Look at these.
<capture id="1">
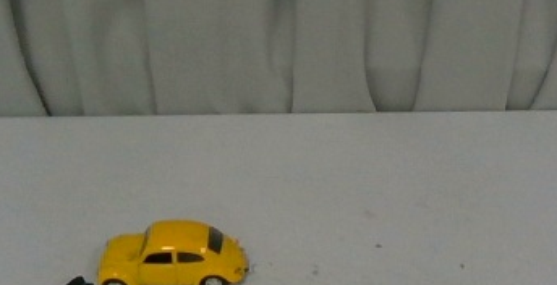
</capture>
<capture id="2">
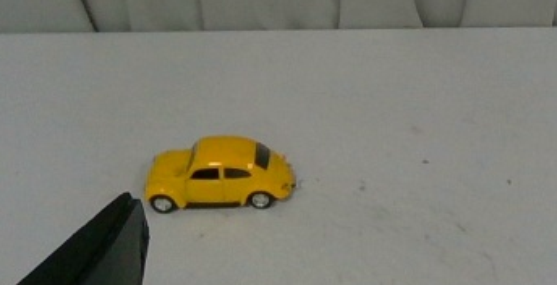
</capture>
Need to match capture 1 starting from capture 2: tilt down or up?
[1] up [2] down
1
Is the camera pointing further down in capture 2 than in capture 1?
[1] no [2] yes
2
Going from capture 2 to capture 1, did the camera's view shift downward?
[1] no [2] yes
1
